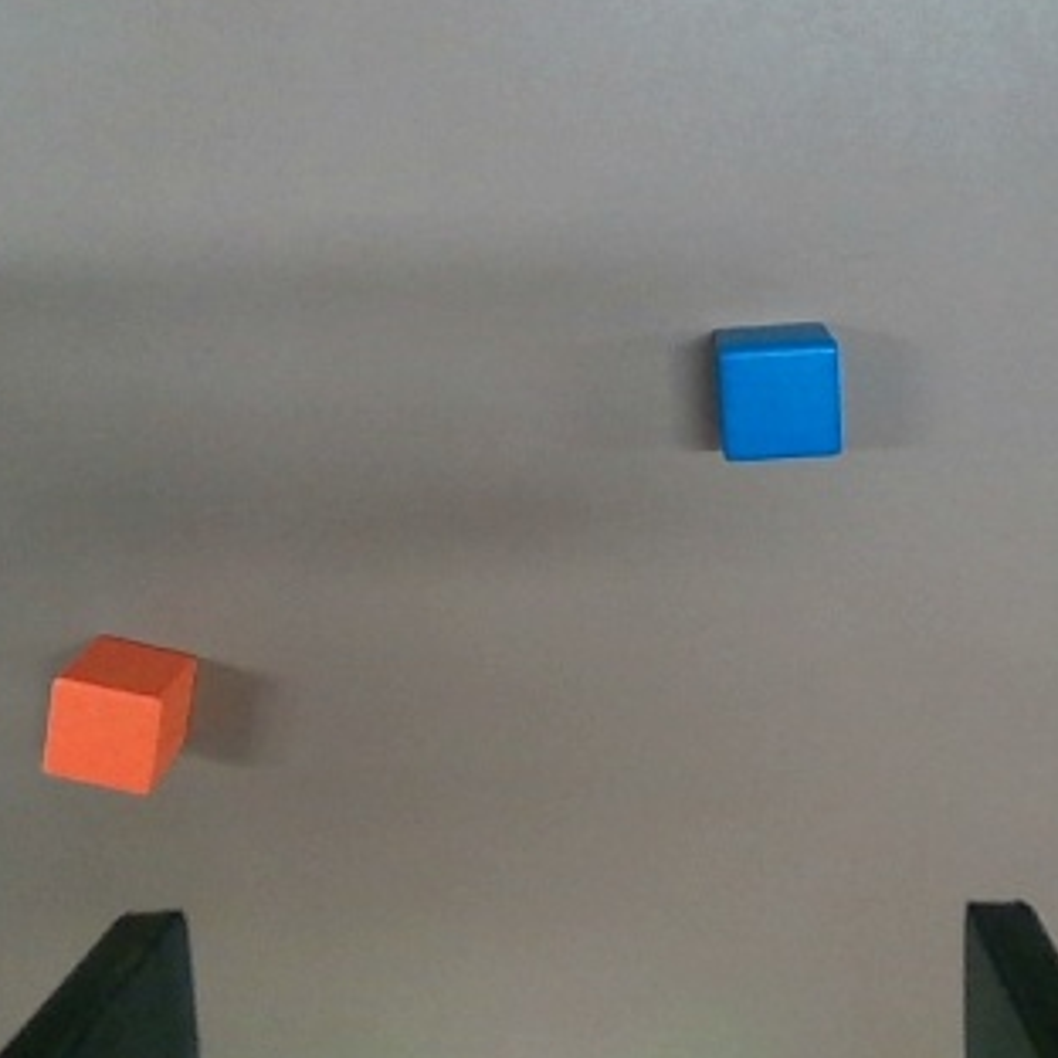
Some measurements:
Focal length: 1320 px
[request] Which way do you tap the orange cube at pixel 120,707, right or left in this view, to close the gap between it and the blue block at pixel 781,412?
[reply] right
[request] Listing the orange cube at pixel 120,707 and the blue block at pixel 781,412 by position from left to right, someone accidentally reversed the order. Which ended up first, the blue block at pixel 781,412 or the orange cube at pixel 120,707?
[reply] the blue block
